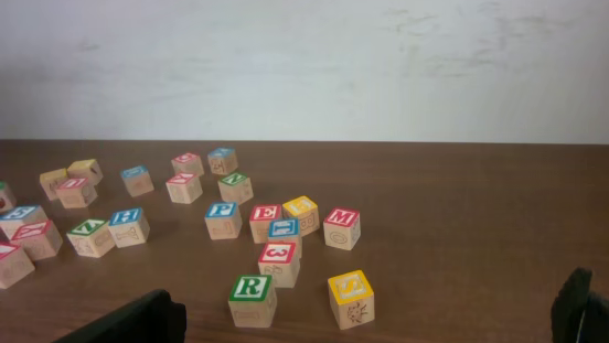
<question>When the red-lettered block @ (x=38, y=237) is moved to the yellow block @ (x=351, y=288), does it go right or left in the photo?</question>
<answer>Right</answer>
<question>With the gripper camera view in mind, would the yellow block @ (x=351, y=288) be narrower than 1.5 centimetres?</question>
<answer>No</answer>
